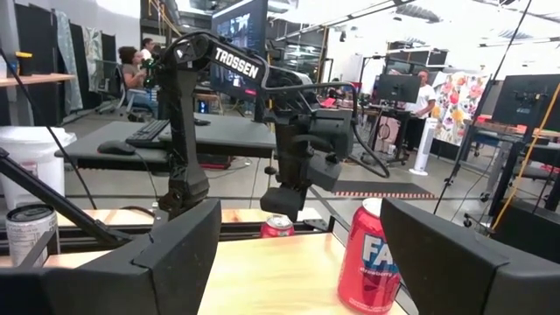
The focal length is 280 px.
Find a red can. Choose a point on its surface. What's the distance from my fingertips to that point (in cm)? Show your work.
Where the fingertips would meet: pixel (304, 207), depth ≈ 10.9 cm
Red can: pixel (276, 227), depth ≈ 47.3 cm
Forward = object depth − fingertip depth = 47.3 − 10.9 = 36.4 cm
Right of the fingertips ≈ -1.1 cm
Down from the fingertips ≈ 9.7 cm
Total distance = √(forward² + right² + down²) = √(36.4² + (-1.1)² + 9.7²) = 37.7 cm
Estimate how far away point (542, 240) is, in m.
1.736
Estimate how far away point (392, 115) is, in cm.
432.7
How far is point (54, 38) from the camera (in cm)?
374.6
